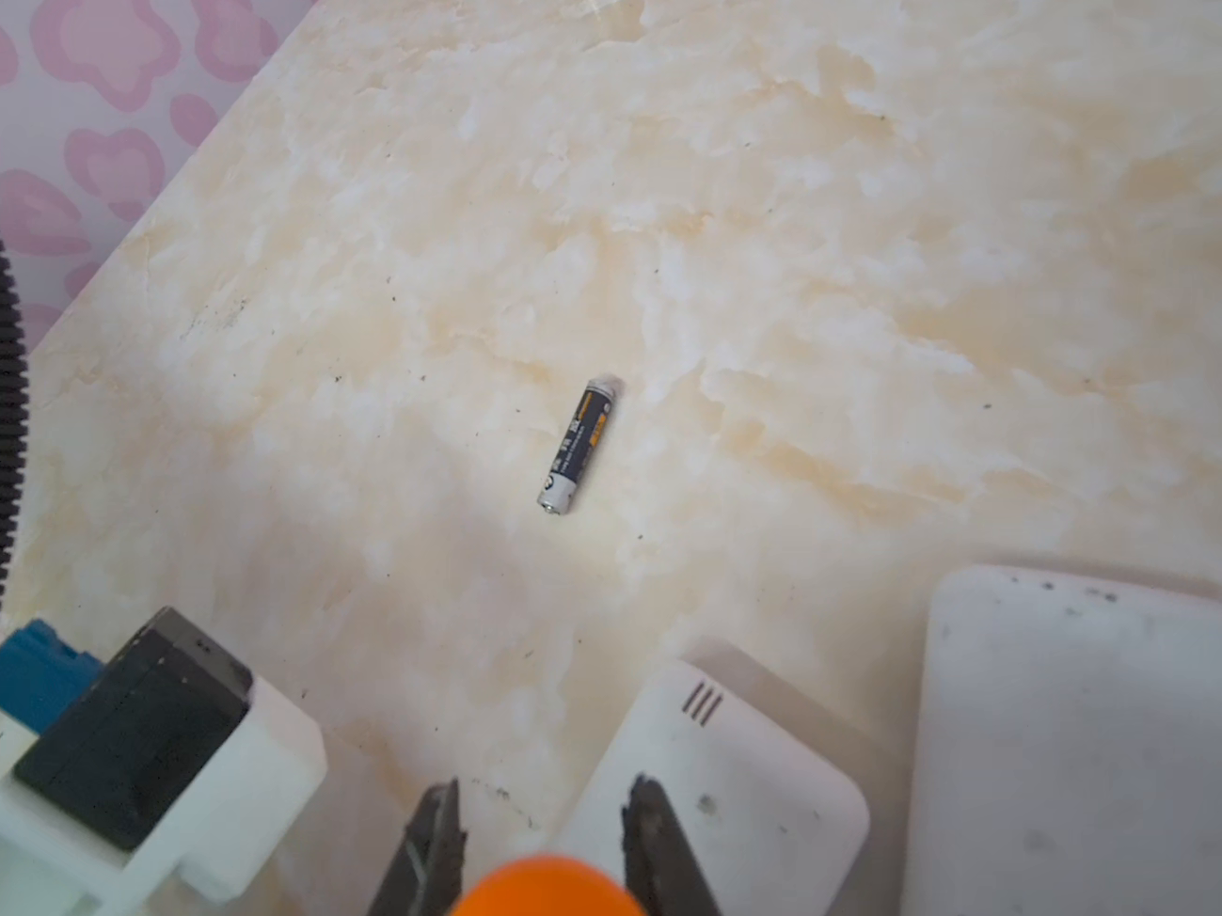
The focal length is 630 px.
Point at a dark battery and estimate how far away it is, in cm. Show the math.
Position in the image: (600, 392)
Endpoints: (548, 512), (609, 376)
Apparent span = √((609 - 548)² + (512 - 376)²) = 149 px
Physical span ≈ 4.6 cm
Distance from the camera = focal length × physical span / apparent span = 630 × 4.6 / 149 = 19.4 cm
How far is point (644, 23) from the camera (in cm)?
27.8
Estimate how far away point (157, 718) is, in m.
0.117
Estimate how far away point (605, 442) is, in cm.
20.6
